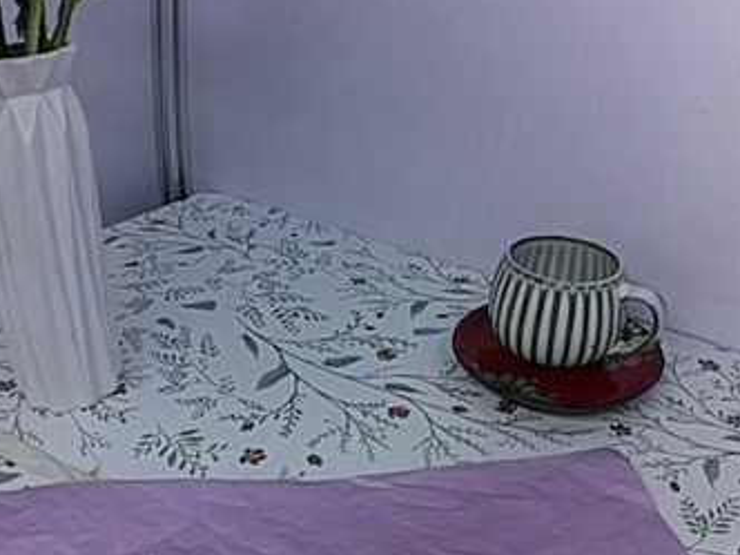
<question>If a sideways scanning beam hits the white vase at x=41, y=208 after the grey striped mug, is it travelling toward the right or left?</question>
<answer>left</answer>
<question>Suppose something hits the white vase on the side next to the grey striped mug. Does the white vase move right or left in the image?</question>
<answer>left</answer>
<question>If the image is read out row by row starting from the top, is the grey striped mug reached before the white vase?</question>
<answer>no</answer>
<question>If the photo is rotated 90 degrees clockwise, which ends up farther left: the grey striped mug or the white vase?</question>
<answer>the grey striped mug</answer>
